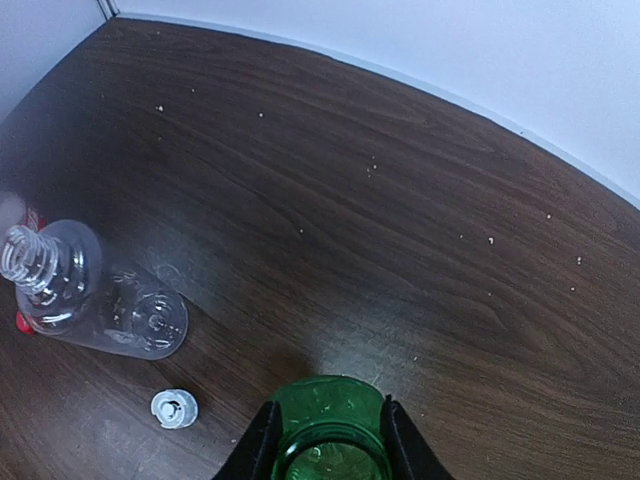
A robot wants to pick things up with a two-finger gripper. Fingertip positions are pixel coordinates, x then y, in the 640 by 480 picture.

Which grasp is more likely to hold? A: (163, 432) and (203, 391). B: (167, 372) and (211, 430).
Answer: A

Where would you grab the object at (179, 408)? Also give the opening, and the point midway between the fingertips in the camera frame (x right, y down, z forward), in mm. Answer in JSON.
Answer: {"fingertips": [[151, 434], [207, 378]], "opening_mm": 74, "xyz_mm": [-119, 138, 235]}

